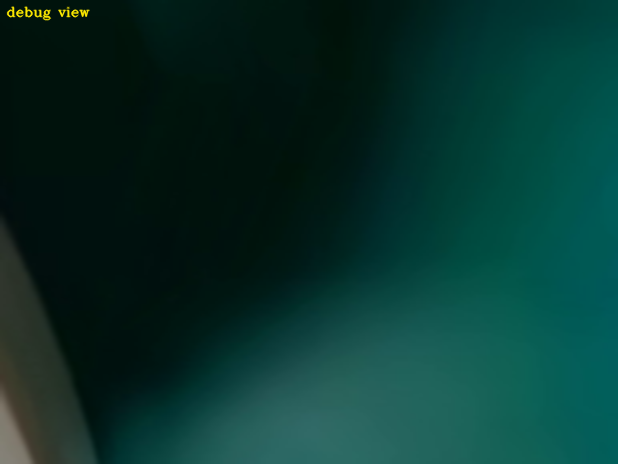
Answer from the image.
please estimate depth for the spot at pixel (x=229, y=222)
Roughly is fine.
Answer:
4 inches
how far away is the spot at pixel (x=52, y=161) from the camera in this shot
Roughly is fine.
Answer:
4 inches
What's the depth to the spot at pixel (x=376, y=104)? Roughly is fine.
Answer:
4 inches
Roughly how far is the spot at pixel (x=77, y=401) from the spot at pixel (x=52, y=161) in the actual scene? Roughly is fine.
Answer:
1 inch
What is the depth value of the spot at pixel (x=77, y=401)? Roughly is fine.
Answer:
4 inches
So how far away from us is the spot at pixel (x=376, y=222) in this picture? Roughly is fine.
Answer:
4 inches
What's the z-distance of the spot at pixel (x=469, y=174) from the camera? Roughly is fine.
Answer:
4 inches
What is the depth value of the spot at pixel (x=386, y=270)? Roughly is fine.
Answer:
4 inches
